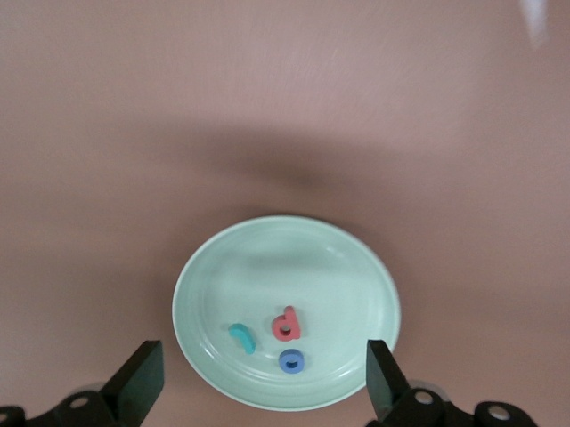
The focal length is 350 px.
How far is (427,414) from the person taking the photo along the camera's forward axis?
0.096 metres

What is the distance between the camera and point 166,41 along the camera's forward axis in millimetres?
259

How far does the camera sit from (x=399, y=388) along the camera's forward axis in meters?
0.114

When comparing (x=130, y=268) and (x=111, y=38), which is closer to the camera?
(x=111, y=38)

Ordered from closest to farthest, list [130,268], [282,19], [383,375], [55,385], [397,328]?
[383,375], [282,19], [397,328], [130,268], [55,385]

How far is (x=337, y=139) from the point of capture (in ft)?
0.909

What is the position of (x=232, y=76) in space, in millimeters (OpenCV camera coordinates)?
(-42, -108, 265)

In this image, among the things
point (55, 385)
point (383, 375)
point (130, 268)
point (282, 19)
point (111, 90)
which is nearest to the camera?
point (383, 375)

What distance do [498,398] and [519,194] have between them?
8.41 inches

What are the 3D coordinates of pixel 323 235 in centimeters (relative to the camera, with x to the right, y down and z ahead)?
(3.0, 1.5, 29.1)

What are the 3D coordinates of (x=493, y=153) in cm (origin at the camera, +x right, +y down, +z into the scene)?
(16.6, -5.1, 27.5)

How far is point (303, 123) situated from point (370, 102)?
5.5 centimetres

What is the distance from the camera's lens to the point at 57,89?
0.273 metres

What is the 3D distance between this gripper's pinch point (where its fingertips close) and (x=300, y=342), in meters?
0.178

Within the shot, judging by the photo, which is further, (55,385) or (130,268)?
(55,385)

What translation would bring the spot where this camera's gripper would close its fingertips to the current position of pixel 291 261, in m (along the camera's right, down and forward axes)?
(0.014, -0.023, 0.141)

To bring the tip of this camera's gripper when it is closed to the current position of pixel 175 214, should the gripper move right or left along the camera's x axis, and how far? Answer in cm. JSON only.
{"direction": "left", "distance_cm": 8.8}

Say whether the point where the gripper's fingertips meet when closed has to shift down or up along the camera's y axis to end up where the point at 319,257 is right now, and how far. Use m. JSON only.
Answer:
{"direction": "up", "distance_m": 0.027}

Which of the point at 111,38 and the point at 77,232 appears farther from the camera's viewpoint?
the point at 77,232

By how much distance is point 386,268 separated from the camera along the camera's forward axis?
31.0 cm

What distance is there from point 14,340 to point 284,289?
11.21 inches

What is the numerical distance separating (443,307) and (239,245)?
0.645ft

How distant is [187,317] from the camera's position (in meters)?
0.312

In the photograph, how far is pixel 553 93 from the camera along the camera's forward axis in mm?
260

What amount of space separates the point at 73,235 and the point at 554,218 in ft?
1.383

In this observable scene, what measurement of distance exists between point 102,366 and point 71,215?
0.165 m

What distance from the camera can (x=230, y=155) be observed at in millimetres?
284
